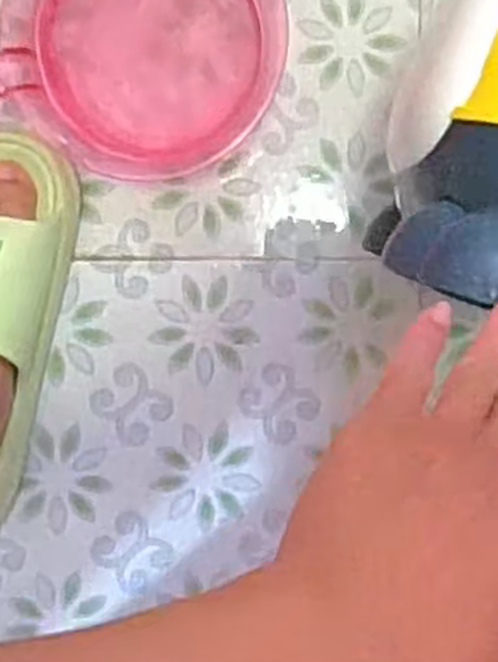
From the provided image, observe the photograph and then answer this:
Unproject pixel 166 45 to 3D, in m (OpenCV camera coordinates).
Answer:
(-0.055, -0.189, 0.596)

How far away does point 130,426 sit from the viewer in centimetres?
64.3

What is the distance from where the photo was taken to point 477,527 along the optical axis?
24.6cm

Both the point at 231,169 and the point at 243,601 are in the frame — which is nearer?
the point at 243,601

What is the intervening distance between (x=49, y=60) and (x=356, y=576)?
458 mm

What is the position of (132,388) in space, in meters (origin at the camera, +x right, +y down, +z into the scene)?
(-0.079, 0.038, 0.640)

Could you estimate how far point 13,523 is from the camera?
65.1cm

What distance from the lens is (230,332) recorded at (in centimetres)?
63.5

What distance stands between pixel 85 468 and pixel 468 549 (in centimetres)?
44.1

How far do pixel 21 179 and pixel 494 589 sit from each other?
17.84 inches

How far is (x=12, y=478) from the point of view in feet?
2.085

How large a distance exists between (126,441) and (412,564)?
42.8 cm

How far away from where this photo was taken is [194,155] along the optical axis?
0.610 meters

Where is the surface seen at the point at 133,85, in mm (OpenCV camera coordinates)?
(-77, -163, 600)

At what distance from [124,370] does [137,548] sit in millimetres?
122

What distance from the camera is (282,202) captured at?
62.9cm

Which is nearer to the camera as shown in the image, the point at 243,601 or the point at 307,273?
the point at 243,601

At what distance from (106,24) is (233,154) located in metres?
0.119

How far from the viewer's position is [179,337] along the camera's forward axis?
63.6 centimetres

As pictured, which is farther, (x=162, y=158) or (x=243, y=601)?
(x=162, y=158)

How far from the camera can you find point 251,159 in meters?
0.626
